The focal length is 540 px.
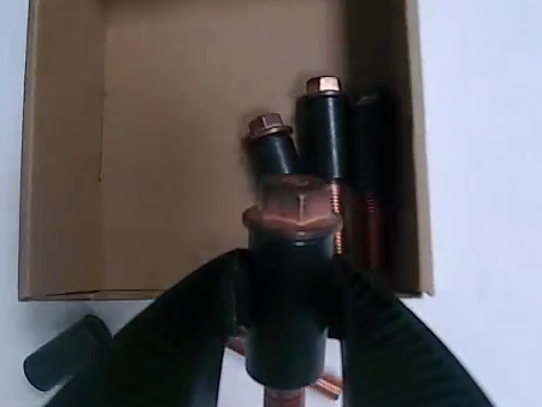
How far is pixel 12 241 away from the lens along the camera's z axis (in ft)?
0.900

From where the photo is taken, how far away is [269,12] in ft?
0.845

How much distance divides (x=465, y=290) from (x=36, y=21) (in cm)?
20.8

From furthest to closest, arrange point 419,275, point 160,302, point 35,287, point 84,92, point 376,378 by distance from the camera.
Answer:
point 84,92 → point 35,287 → point 419,275 → point 160,302 → point 376,378

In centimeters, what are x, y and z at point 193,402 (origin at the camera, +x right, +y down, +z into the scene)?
(-1.2, 3.2, 8.9)

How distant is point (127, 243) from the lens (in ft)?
0.848

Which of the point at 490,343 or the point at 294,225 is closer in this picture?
the point at 294,225

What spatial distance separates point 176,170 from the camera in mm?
258

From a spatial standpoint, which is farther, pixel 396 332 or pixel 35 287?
pixel 35 287

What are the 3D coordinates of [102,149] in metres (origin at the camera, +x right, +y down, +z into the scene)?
(-0.081, -0.026, 0.268)

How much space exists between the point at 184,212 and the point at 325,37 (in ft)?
0.341

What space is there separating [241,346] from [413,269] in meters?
0.090

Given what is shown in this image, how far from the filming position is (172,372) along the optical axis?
95 millimetres

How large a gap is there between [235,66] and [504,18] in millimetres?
124

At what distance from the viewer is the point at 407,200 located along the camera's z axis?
0.196m

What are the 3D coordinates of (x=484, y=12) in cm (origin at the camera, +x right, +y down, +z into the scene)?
(9.6, -8.5, 23.7)

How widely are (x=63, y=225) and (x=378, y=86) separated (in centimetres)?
14.8

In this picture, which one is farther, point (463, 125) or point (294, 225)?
point (463, 125)

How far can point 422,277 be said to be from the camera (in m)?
0.175

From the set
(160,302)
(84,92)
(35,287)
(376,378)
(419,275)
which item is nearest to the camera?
(376,378)

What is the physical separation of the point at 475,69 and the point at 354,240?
9.3 centimetres

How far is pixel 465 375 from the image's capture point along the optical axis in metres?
0.092

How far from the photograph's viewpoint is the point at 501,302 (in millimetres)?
218
